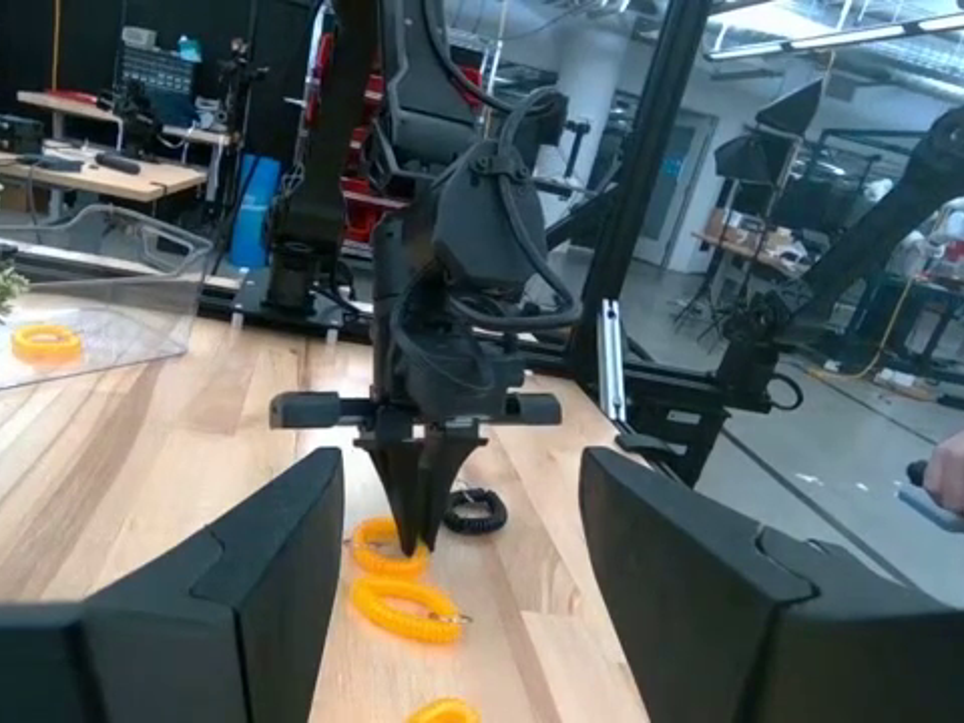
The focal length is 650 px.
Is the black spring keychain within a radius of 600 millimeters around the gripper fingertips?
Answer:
Yes
